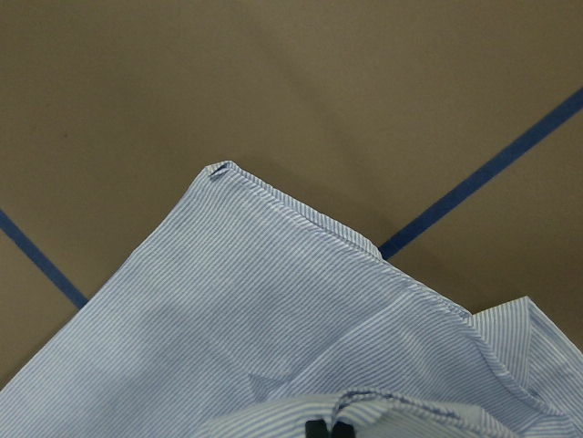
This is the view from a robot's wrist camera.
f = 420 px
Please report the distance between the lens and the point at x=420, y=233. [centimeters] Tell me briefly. The depth of the point at x=420, y=233 is 25.9 cm.
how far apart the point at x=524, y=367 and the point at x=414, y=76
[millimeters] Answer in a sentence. The vector from the point at x=524, y=367 to the point at x=414, y=76 has a length of 178 mm.
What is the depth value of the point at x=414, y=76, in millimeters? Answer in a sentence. From where the picture was taken, the point at x=414, y=76 is about 243 mm away.
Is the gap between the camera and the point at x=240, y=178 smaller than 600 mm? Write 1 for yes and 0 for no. 1
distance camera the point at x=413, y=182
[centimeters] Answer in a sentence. Relative to the camera, the point at x=413, y=182 sits at a depth of 25.4 cm.
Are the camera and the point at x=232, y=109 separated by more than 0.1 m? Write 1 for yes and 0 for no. 1
